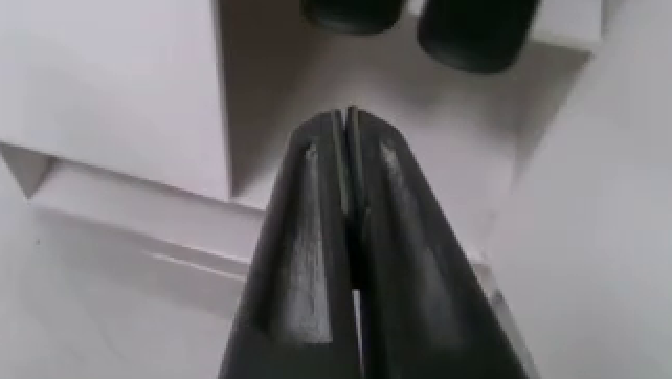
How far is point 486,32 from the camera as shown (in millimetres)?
518

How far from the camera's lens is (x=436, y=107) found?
0.71m

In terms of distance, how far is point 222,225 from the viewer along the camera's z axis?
82.3cm

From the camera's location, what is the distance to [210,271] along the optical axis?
82.5cm

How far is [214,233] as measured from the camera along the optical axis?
2.698 feet
